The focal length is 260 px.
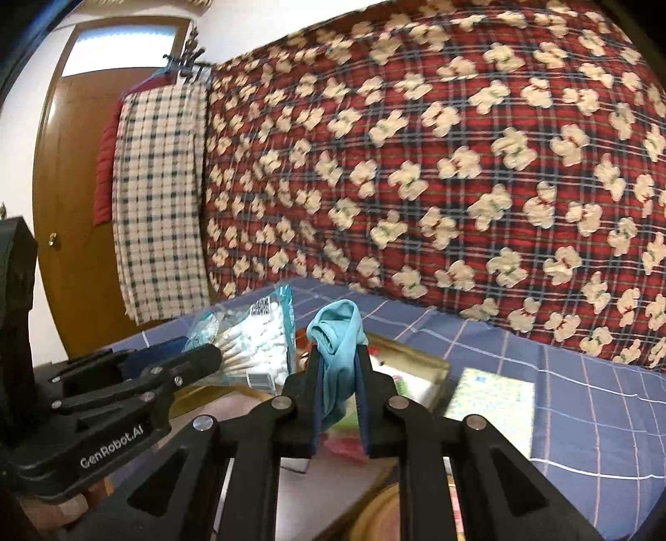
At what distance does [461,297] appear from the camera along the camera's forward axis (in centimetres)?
44.3

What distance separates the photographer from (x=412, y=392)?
274mm

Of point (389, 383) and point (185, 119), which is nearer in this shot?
point (389, 383)

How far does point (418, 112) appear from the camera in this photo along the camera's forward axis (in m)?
0.37

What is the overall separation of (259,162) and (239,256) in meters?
0.35

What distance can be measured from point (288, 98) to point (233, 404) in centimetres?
69.1

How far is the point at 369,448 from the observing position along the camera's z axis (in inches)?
2.52

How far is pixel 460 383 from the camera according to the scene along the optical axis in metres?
0.23

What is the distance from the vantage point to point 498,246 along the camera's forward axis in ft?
1.21

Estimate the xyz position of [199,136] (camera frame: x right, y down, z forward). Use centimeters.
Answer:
(-52.4, -57.7, 75.5)

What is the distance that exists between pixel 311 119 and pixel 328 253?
333mm

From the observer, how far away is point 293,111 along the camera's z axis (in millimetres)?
527

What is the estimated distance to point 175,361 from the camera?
116mm

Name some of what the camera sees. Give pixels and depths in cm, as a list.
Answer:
- checked towel [158,200]: 75.1 cm
- teal cloth [337,346]: 10.3 cm
- patterned tissue pack [491,400]: 19.3 cm
- gold-rimmed tray [421,354]: 28.6 cm

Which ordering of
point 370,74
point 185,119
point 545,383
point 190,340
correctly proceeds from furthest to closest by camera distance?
point 185,119 → point 370,74 → point 545,383 → point 190,340

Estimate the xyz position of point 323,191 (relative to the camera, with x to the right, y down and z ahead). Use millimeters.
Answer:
(-28, -213, 545)

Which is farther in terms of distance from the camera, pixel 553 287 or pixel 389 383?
pixel 553 287

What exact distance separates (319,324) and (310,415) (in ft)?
0.14
